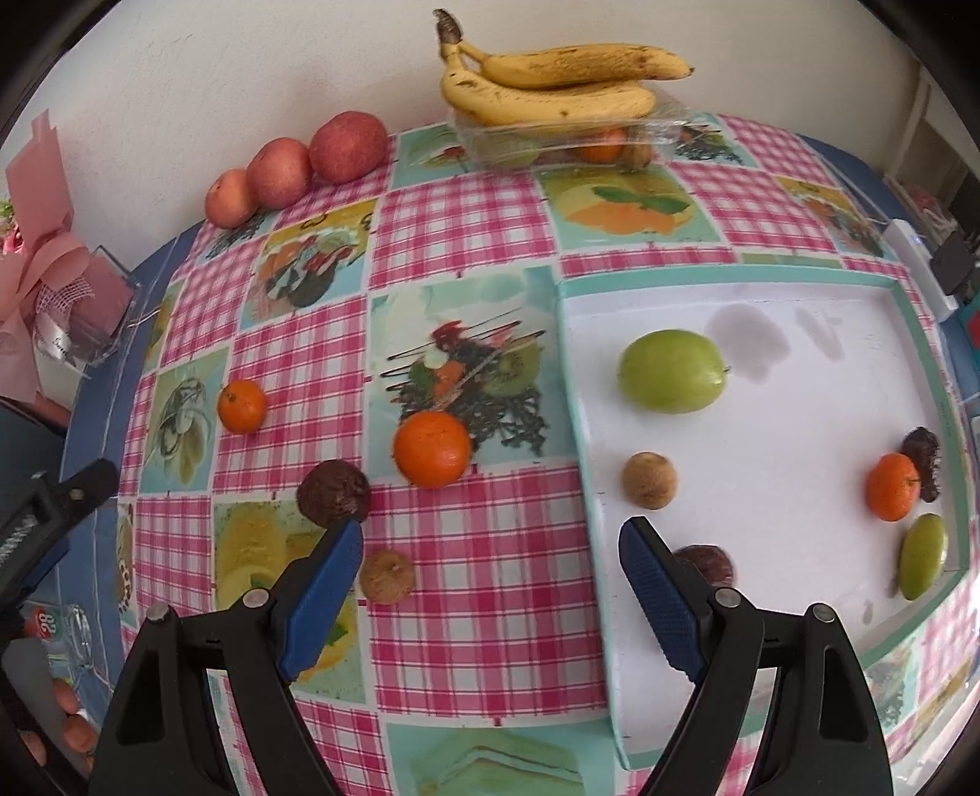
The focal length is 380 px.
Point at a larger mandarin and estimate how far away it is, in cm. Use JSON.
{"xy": [432, 449], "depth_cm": 16.0}
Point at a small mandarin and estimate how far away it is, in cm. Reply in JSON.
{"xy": [242, 406], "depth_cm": 19.2}
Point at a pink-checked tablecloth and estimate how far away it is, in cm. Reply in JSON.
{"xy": [478, 551], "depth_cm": 16.9}
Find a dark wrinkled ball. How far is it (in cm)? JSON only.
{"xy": [334, 493], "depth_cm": 15.9}
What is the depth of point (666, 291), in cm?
18.1
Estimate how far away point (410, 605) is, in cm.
16.4
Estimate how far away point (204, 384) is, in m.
0.236
